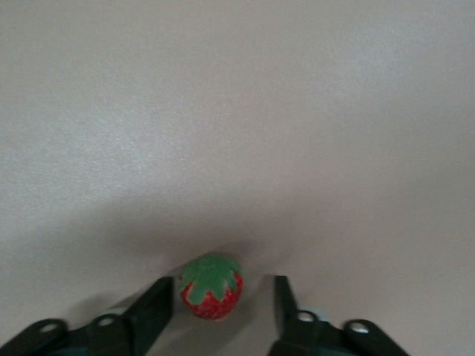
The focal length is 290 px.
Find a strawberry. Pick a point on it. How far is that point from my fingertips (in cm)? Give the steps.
Where the fingertips would meet: at (221, 289), depth ≈ 16.4 cm
Strawberry: at (210, 287), depth ≈ 13.0 cm
Ahead = object depth − fingertip depth = 13.0 − 16.4 = -3.4 cm
Right of the fingertips ≈ -0.3 cm
Down from the fingertips ≈ -1.4 cm
Total distance = √(ahead² + right² + down²) = √((-3.4)² + (-0.3)² + (-1.4)²) = 3.7 cm
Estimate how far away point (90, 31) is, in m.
0.14
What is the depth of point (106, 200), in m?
0.14
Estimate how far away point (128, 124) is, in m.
0.15
